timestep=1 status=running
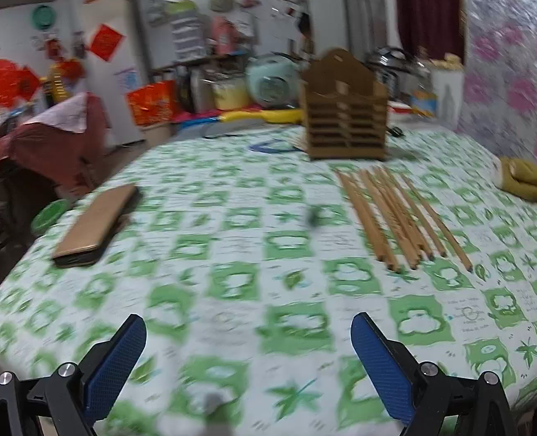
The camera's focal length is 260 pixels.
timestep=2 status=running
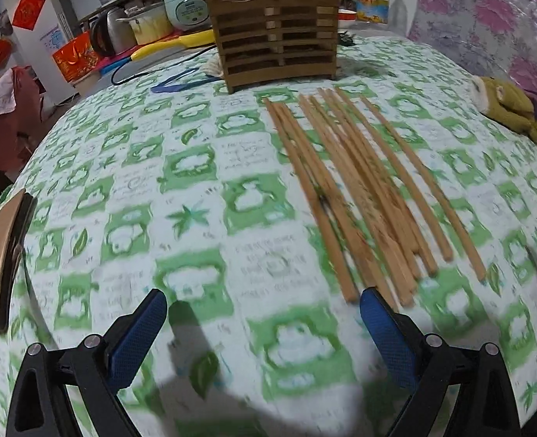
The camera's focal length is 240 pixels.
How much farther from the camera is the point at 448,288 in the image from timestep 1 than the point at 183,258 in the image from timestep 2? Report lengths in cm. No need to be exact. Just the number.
3

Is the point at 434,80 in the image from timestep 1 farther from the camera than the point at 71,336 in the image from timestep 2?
yes

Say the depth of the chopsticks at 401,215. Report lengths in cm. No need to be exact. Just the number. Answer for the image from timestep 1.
26

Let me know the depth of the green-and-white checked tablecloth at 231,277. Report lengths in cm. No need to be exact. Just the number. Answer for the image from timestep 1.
20

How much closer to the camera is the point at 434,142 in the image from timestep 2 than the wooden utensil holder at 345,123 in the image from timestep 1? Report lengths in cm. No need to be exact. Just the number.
21

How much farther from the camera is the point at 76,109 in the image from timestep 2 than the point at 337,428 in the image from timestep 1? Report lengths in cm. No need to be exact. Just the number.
27

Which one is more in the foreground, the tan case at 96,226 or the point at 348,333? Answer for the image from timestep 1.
point at 348,333

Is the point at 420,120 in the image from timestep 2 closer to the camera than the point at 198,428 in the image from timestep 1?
no

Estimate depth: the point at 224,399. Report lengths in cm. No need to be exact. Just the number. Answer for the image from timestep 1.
11

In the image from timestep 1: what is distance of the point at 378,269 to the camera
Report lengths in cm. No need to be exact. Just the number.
20

